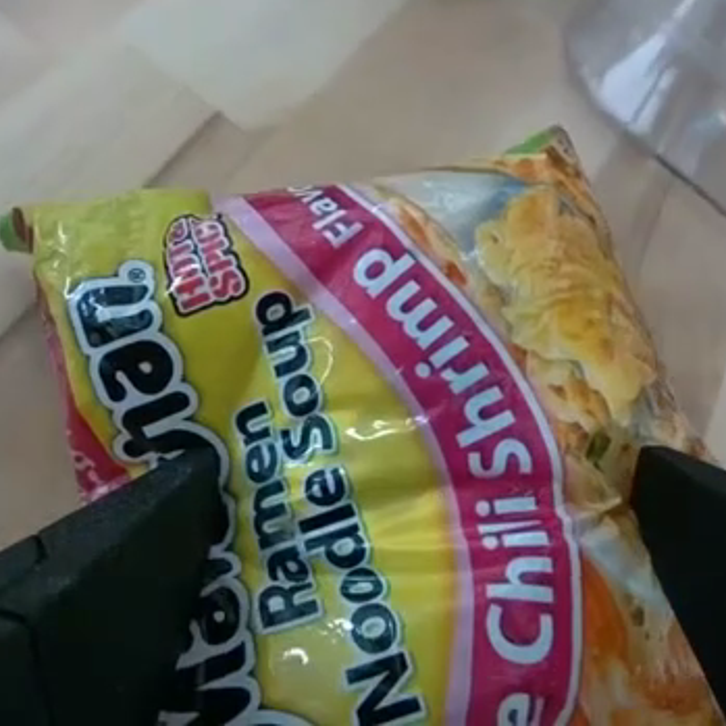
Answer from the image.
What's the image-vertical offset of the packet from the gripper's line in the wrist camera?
About 25 millimeters up.

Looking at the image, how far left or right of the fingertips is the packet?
Something like 9 millimeters left.

